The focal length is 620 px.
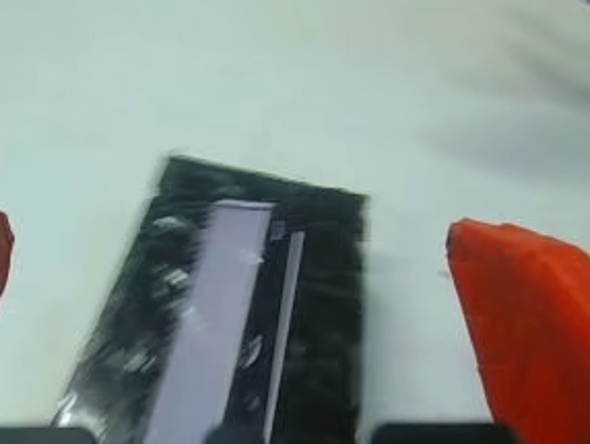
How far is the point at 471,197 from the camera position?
0.229m

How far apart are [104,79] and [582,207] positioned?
7.58 inches

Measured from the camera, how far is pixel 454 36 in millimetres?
327

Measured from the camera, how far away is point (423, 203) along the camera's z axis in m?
0.224

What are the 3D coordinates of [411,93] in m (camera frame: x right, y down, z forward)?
(0.049, -0.054, 0.280)

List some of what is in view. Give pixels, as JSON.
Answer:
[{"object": "crinkled black lid", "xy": [242, 314]}]

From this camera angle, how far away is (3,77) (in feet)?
0.836

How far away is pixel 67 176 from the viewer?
212mm

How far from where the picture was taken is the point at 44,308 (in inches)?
6.58

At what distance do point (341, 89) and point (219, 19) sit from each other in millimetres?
81

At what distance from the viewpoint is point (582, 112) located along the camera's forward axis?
28.4cm

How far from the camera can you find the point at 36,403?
144mm

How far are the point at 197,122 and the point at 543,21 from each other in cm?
20.6

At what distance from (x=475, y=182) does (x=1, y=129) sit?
177 millimetres

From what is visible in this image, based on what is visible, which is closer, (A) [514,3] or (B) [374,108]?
(B) [374,108]

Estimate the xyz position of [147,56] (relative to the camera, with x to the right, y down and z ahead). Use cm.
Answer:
(-6.6, -7.3, 28.0)
